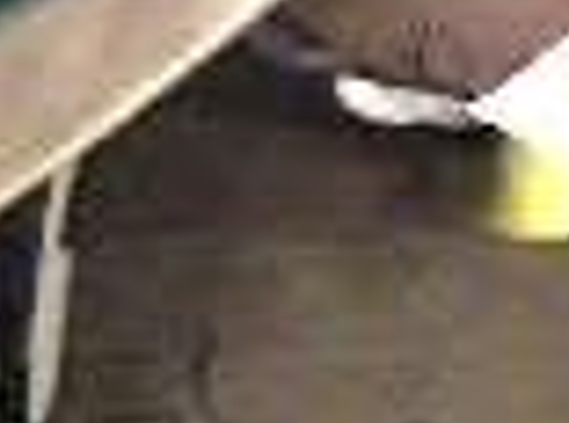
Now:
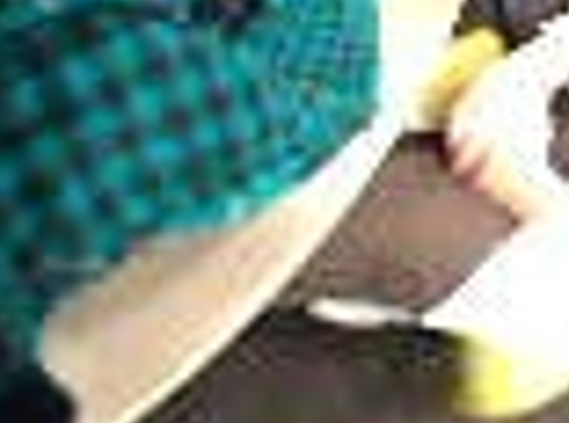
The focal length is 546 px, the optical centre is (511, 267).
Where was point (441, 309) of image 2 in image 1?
[492, 97]
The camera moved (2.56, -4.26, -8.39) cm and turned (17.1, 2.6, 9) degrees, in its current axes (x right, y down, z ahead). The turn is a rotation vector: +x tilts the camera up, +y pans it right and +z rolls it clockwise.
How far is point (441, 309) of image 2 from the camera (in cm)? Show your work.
Same point in image 1: (492, 97)
Lens distortion: small
With the camera's turn undone = (492, 97) rotated by (-17.1, -2.6, -9) degrees = (456, 271)
Parallax in y = 271 - 309 = -38 px
Pixels from centre = 271 - 267 = 4 px
Depth = (focal length * move down - pixels from centre * move ahead) / parallax = (546 * (-4.26) - 4 * (-8.39)) / (-38) = (-2325.96 - (-33.56)) / (-38) = -2292.4 / (-38) = 60.3 cm
